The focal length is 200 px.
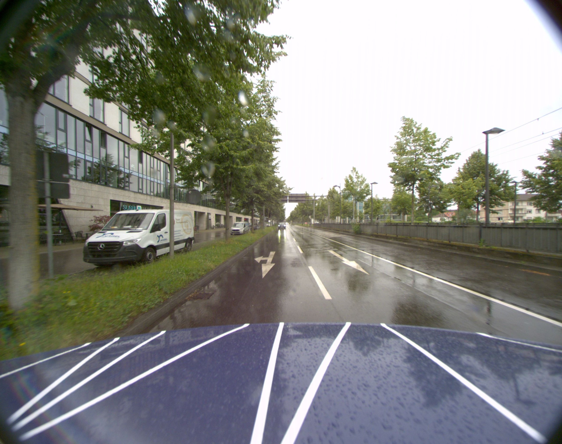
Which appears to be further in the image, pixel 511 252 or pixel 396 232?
pixel 396 232

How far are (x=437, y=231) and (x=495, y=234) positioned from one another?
2.76 metres

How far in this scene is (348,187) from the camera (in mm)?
21547

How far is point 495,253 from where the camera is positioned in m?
7.03

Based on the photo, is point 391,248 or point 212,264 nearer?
point 212,264

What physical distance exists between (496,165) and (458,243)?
111 ft

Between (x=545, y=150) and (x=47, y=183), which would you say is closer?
(x=47, y=183)

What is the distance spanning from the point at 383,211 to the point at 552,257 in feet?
204

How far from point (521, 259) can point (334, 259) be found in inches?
219

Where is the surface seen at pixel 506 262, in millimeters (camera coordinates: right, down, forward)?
(7371, 1254, 6471)

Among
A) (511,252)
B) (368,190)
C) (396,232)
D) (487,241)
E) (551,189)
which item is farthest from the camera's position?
(551,189)

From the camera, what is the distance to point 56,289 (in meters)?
3.23

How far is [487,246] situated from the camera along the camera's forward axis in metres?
7.36

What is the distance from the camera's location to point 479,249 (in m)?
7.66

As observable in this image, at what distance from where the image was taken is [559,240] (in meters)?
5.42

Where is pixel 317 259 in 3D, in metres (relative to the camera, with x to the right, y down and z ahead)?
(1.53, 1.52, 8.45)

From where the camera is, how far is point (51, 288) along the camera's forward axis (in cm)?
314

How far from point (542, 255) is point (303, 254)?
7.81m

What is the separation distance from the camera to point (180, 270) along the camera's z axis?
5.99 metres

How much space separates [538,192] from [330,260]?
114 feet

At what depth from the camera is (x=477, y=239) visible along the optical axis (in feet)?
25.5

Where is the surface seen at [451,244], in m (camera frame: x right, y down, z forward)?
(8.04, 0.95, 9.35)

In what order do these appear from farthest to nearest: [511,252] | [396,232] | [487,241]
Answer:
1. [396,232]
2. [487,241]
3. [511,252]
